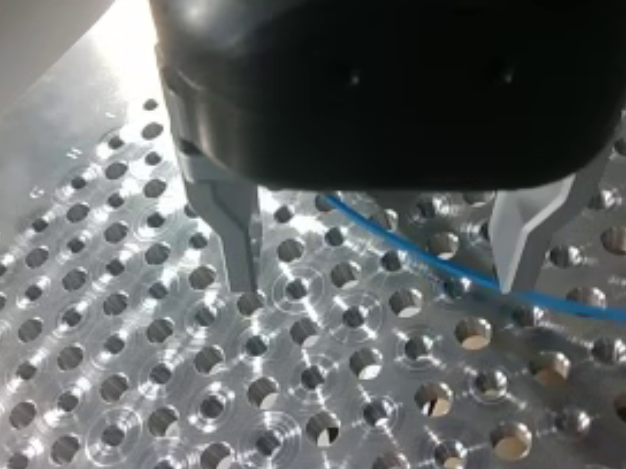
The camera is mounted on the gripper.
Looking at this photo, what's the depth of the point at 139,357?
Roughly 20.2cm.

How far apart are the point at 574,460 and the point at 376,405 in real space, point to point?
approx 4.7cm

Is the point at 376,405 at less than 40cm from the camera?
yep

